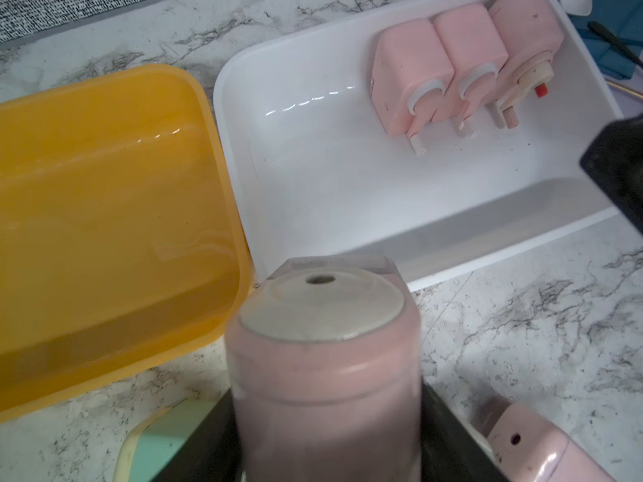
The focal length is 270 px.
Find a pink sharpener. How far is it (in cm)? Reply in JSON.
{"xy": [411, 67], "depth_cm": 24.3}
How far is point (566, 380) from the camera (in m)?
0.270
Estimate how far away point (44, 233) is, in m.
0.286
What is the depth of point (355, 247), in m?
0.288
